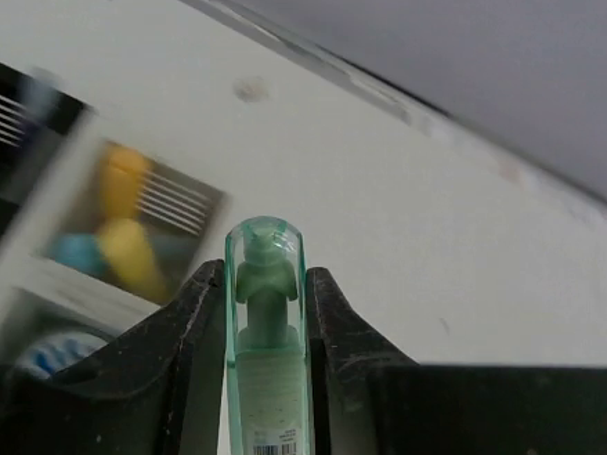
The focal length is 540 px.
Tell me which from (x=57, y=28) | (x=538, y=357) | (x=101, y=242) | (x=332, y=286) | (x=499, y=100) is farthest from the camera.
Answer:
(x=499, y=100)

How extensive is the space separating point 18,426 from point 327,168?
0.450 metres

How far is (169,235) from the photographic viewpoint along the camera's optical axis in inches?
12.84

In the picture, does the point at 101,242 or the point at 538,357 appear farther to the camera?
the point at 538,357

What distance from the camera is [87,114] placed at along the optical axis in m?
0.298

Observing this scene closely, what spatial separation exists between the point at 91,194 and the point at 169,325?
22.2 cm

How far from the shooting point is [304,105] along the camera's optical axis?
1.640 ft

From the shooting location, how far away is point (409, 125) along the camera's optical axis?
0.532 metres

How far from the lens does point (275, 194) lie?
461mm

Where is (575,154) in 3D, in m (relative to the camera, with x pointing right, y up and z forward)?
(0.271, 0.073, 0.543)

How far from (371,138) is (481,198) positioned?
0.122 m

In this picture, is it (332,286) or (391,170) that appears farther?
(391,170)

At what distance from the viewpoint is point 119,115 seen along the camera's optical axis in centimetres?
44.1

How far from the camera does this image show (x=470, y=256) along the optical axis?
0.499 m

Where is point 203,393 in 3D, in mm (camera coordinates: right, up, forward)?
(-19, -32, 105)

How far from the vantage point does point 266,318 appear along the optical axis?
137mm

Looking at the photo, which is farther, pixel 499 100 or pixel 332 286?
pixel 499 100

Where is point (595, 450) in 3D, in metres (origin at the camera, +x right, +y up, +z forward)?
(0.017, -0.013, 0.032)

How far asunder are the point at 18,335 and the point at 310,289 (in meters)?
0.222

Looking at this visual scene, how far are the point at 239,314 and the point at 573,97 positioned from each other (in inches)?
17.76

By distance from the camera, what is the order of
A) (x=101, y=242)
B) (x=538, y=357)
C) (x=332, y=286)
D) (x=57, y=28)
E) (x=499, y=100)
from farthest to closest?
(x=499, y=100) > (x=538, y=357) > (x=57, y=28) > (x=101, y=242) > (x=332, y=286)

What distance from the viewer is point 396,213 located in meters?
0.490
